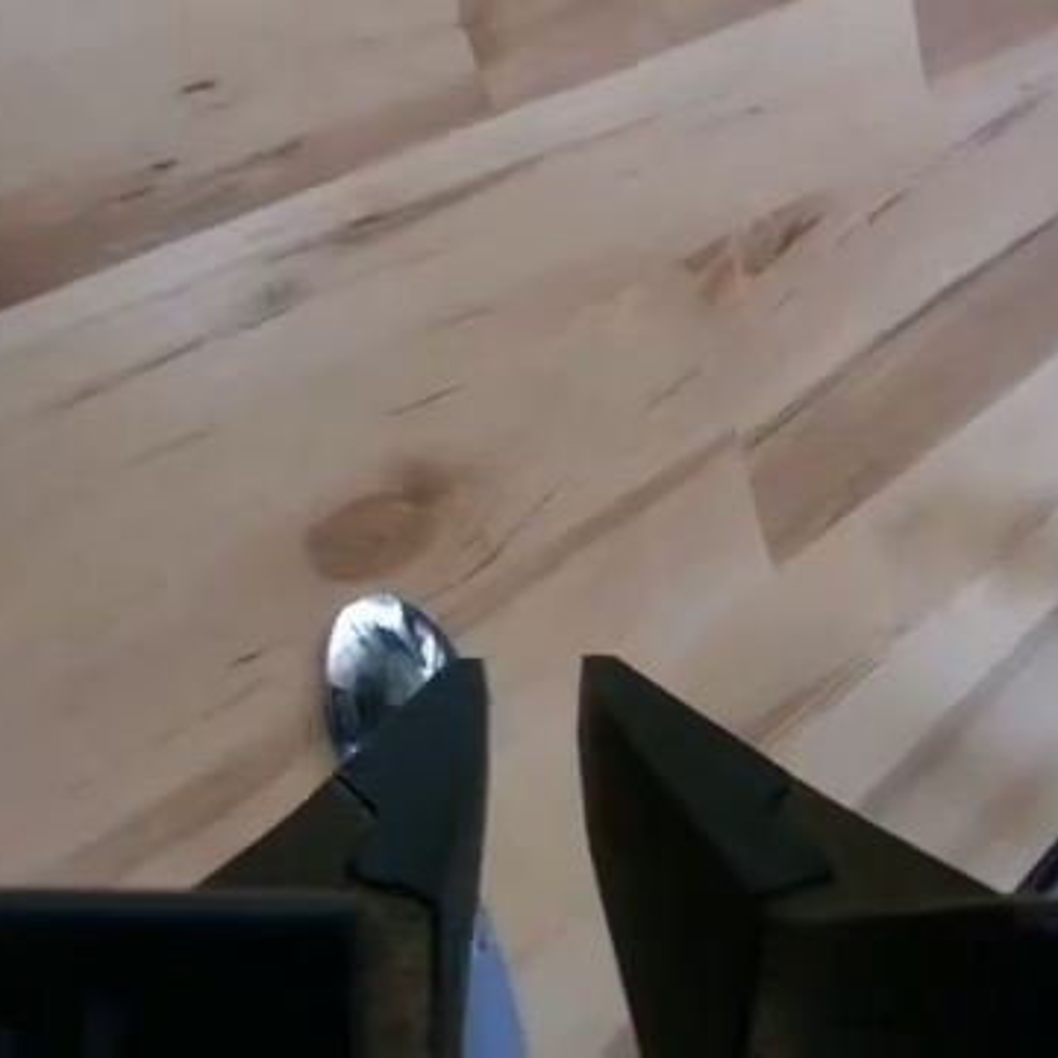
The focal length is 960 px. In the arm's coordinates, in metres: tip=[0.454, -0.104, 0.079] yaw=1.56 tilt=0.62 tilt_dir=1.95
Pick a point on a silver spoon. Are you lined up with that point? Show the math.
Silver spoon: pixel (386, 645)
Spot straight below the gripper: (271, 594)
Error right in the picture ≈ 0.023 m
Error up in the picture ≈ -0.013 m
Picture right, in the arm's axes = (cos(yaw), sin(yaw)) = (cos(1.56), sin(1.56)) = (0.011, 1.000)
Picture up, in the arm's axes = (-sin(yaw), cos(yaw)) = (-1.000, 0.011)
Move = error right · picture right + error up · picture up = 0.023 · (0.011, 1.000) + (-0.013) · (-1.000, 0.011) = (0.013, 0.023) m
New position = tip + move = (0.454, -0.104) + (0.013, 0.023) = (0.467, -0.081) m
Distance to move = √(0.013² + 0.023²) = 0.026 m
Lined up (within 0.02 m)? 0.026 ≥ 0.02, so no
